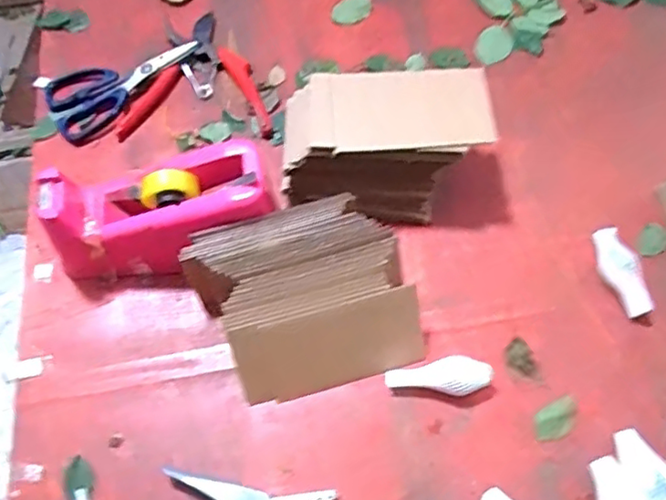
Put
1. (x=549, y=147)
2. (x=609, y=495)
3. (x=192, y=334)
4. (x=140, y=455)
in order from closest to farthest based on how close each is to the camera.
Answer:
(x=609, y=495), (x=140, y=455), (x=192, y=334), (x=549, y=147)

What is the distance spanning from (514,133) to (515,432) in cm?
31.2

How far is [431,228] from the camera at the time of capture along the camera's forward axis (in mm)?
613

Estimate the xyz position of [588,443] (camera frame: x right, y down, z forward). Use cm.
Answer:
(21.7, 16.4, 52.5)

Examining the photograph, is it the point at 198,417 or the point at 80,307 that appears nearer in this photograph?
the point at 198,417

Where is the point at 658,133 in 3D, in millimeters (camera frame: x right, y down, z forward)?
(353, -126, 672)

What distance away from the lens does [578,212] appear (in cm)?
62.8

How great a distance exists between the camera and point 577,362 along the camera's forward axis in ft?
1.826

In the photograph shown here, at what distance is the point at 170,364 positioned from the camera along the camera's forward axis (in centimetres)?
56.0

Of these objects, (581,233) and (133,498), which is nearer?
(133,498)

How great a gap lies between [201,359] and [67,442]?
0.418ft

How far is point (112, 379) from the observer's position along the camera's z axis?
55.3cm

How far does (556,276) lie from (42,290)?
1.607ft

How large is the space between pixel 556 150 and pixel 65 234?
0.507 meters

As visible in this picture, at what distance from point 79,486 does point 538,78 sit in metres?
0.615

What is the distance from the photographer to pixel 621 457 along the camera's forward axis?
0.503 metres

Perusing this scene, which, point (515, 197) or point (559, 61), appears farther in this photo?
point (559, 61)

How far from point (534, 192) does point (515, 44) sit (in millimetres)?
187

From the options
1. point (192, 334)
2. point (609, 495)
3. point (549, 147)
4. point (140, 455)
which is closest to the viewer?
point (609, 495)

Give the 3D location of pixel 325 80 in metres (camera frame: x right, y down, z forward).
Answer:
(-0.007, -0.155, 0.567)

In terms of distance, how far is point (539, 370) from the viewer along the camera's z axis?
21.58 inches

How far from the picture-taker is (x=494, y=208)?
2.035 feet

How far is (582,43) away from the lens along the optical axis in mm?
708
